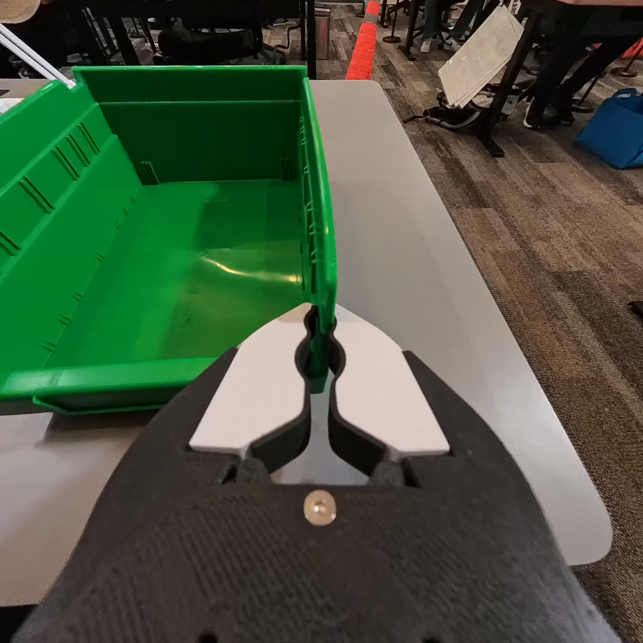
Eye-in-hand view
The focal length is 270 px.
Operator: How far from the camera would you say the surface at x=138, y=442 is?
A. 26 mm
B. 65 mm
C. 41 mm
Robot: B. 65 mm
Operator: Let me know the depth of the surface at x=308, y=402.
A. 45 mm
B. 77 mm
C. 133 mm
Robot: B. 77 mm
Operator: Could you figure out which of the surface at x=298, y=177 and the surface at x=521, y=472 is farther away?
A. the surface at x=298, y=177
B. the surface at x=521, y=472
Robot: A. the surface at x=298, y=177
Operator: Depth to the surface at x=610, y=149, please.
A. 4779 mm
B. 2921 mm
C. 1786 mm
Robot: C. 1786 mm
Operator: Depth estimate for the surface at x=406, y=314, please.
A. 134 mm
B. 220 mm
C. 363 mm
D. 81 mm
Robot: B. 220 mm
